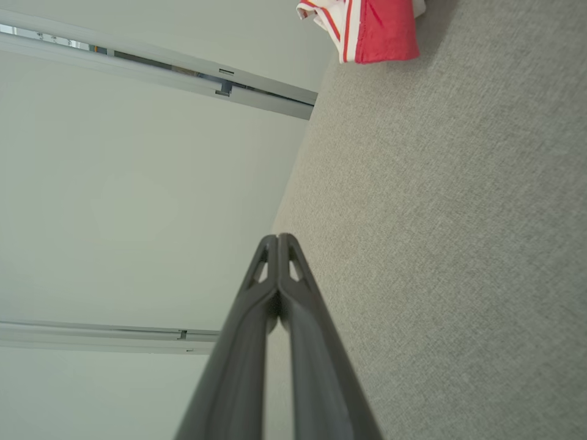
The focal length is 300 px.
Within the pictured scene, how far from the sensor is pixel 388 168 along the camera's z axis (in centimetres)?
23.8

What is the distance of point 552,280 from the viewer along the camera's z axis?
137 millimetres

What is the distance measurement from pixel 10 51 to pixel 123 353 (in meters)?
1.019

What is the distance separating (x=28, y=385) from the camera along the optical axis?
88.3 centimetres

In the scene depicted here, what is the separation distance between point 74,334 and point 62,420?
300mm

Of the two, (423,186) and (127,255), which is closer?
(423,186)

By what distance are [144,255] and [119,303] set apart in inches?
9.81

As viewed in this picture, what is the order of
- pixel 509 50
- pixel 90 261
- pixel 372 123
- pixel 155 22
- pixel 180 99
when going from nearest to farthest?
pixel 509 50, pixel 372 123, pixel 155 22, pixel 180 99, pixel 90 261

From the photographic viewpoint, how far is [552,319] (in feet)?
0.447

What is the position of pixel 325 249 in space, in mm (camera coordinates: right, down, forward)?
(32, 30, 313)

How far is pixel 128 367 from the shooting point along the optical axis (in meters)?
1.047

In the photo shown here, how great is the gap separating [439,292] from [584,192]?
0.085 metres

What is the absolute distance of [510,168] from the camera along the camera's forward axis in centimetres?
15.6

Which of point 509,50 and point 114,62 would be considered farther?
point 114,62

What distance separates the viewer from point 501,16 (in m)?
0.167

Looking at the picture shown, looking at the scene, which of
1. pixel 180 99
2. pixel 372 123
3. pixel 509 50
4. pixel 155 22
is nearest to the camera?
pixel 509 50

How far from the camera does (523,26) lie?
156 millimetres

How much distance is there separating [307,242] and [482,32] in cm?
24.6

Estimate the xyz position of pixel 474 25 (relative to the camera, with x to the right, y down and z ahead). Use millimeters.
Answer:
(108, -116, 182)

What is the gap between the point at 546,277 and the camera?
139 mm

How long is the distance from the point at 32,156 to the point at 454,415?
3.117 ft

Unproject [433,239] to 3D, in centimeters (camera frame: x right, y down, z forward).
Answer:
(8.6, 1.2, 19.2)

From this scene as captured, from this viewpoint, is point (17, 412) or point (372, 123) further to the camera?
point (17, 412)
